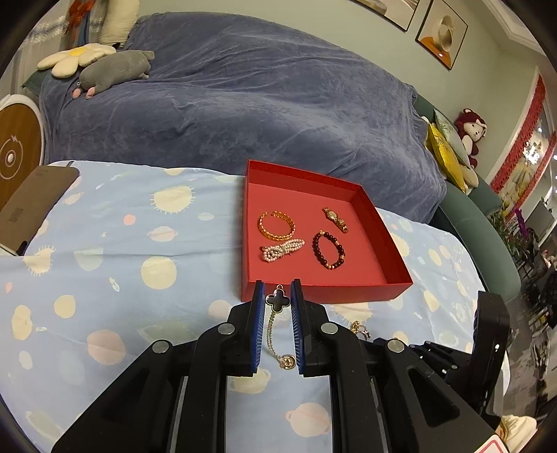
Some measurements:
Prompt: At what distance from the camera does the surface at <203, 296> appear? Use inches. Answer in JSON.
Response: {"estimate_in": 8.8}

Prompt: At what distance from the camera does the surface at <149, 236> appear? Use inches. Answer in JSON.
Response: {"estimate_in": 9.7}

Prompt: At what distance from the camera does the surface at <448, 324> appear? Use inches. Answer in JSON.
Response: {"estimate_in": 11.8}

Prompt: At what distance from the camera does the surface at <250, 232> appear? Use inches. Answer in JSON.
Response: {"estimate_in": 12.2}

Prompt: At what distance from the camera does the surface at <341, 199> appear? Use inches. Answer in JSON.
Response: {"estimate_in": 17.5}

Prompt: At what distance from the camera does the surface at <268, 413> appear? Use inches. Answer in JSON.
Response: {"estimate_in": 6.1}

